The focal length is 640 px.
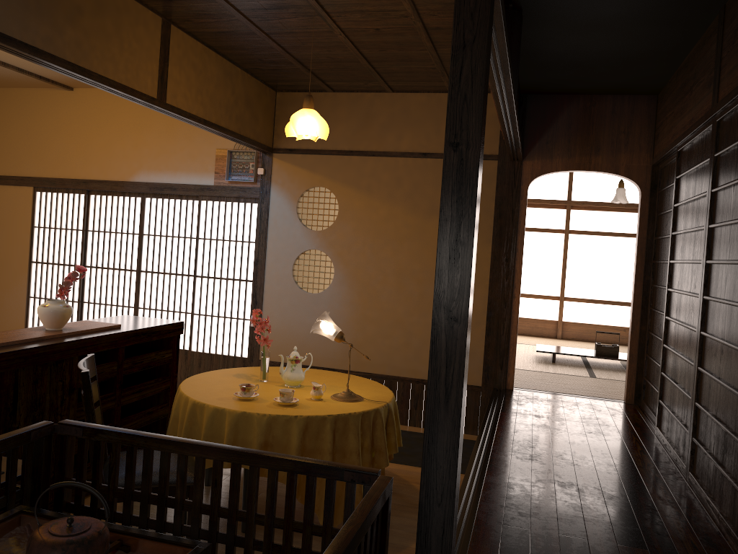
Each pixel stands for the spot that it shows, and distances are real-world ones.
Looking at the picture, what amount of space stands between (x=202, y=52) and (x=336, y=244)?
2.08m

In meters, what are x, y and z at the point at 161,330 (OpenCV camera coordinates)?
(-1.41, 0.49, 4.34)

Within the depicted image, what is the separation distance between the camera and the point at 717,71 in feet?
11.4

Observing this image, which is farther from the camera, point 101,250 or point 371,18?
point 101,250

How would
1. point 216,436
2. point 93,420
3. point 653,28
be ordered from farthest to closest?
1. point 653,28
2. point 216,436
3. point 93,420

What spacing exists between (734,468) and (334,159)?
4186 millimetres

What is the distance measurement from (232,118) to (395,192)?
1585 mm

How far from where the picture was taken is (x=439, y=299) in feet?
6.08

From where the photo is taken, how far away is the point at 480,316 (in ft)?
18.6

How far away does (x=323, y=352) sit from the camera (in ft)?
19.8

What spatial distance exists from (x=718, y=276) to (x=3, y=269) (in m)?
6.86

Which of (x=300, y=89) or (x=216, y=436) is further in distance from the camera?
(x=300, y=89)

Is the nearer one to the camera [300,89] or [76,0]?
[76,0]

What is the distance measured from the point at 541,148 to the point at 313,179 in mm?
2107

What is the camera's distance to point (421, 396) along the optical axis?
228 inches

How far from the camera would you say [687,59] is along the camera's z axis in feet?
14.0

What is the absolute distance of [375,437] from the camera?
11.8 ft

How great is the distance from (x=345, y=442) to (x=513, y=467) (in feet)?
3.09

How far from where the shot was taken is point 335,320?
6.01 meters

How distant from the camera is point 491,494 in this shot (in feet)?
10.2

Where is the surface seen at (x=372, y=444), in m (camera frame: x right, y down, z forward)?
(0.02, 1.05, 3.59)

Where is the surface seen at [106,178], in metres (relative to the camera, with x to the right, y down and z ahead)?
(-2.73, -0.83, 6.65)

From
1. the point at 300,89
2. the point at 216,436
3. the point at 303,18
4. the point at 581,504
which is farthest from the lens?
the point at 300,89
